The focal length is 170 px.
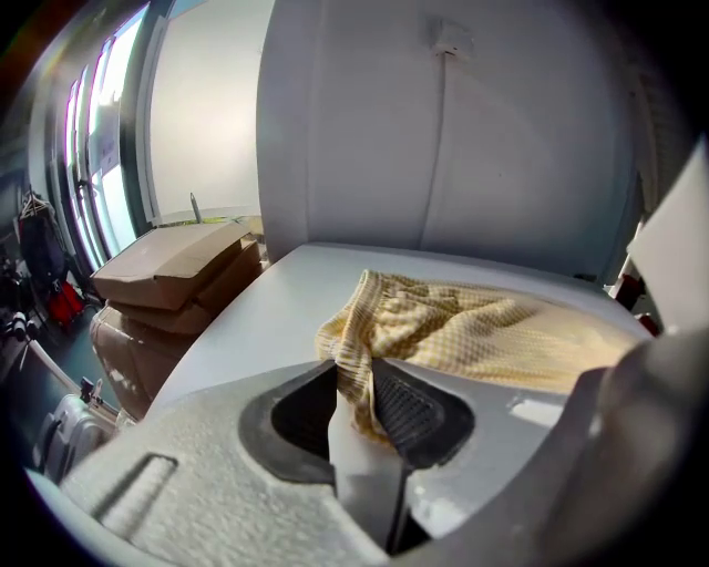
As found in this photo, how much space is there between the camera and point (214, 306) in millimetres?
189

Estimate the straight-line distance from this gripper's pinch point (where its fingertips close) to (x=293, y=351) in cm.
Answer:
6.9

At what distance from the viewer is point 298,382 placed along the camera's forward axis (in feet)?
0.242

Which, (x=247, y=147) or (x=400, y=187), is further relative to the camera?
(x=247, y=147)

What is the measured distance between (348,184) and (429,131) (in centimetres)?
20.2

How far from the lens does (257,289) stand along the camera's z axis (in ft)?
0.676

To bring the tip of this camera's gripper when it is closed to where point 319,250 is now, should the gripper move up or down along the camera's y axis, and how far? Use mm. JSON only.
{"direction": "up", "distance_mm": 109}

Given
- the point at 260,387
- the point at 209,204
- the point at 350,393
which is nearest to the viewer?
the point at 260,387

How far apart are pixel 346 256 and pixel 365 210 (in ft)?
0.364

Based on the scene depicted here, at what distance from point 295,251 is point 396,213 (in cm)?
22.6

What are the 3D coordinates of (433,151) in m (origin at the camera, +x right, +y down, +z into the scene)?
(0.162, -0.262, 0.274)

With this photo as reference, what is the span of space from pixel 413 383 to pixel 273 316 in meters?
0.154

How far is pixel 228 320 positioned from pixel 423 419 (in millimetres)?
196

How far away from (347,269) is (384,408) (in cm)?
20.4

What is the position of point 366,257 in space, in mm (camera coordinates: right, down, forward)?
(21, -40, 309)

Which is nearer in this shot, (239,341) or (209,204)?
(239,341)

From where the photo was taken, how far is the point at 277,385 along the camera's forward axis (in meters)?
0.066

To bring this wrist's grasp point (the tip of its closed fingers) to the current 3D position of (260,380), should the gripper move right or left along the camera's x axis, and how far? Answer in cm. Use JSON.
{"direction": "left", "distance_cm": 5.5}

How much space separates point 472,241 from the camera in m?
0.380

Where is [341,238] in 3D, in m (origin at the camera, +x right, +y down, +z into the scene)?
(-0.029, -0.090, 0.365)

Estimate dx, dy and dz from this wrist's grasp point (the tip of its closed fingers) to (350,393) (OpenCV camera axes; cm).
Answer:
(-1.1, 2.9, -0.5)

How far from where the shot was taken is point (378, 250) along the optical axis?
34.0cm

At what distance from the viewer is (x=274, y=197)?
292mm

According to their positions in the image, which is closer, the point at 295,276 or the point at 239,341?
the point at 239,341

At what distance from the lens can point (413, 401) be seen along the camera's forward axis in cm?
7.0

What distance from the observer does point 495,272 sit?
0.976 ft

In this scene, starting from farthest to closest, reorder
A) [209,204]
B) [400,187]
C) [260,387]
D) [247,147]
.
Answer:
[209,204]
[247,147]
[400,187]
[260,387]
